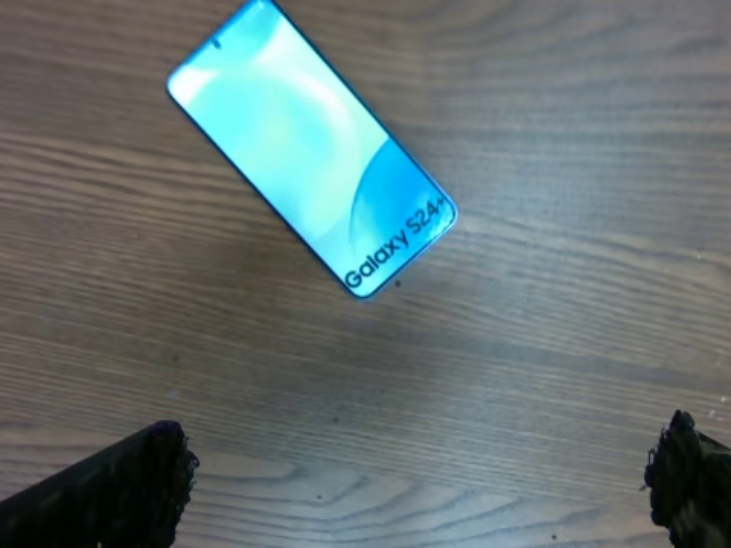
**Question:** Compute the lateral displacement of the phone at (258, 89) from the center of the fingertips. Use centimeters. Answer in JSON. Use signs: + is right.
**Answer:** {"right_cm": -9.0}

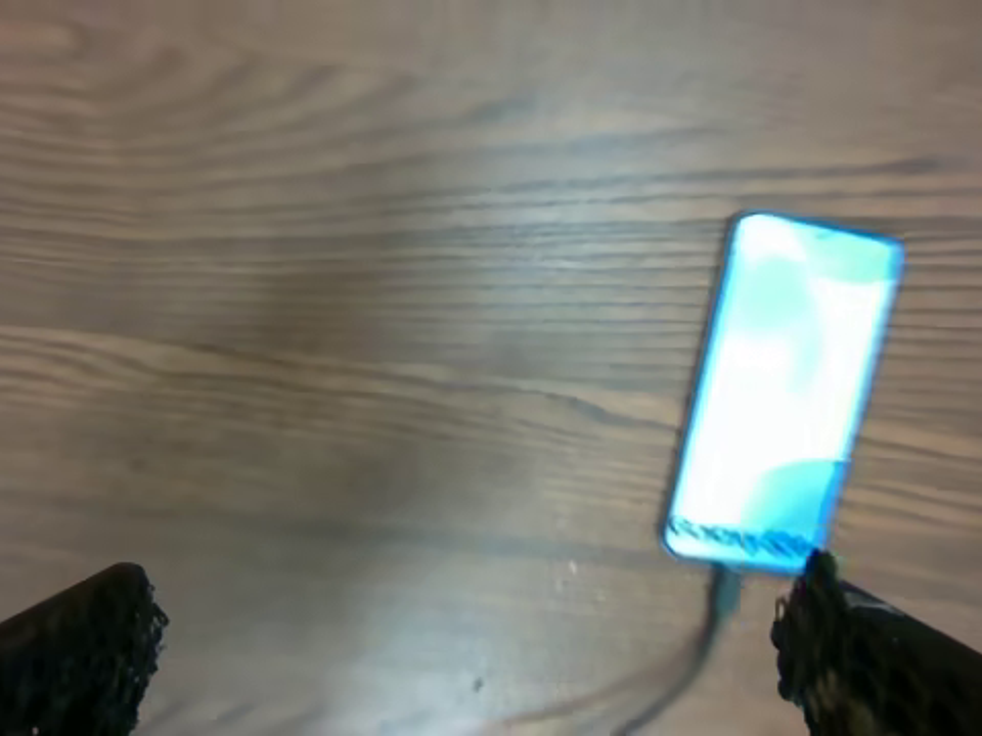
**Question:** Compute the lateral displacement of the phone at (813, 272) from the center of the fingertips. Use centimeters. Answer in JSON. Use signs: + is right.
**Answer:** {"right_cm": 14.6}

